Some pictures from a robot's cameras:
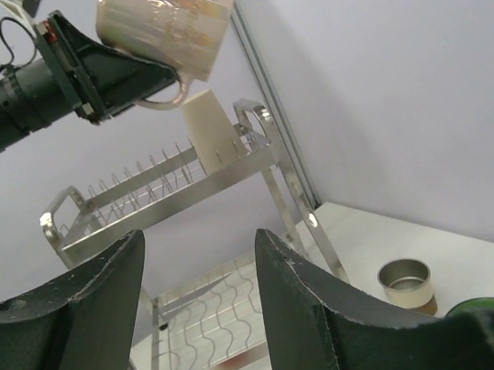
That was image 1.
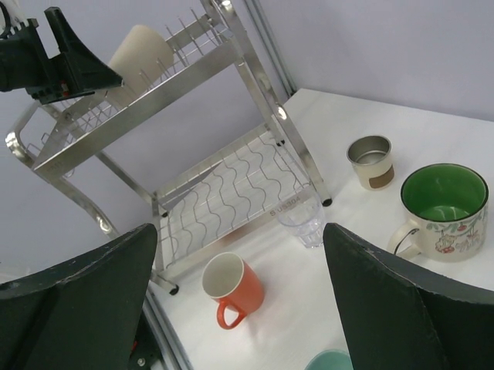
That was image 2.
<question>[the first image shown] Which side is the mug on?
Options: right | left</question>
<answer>left</answer>
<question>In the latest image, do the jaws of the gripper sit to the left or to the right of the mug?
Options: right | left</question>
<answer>left</answer>
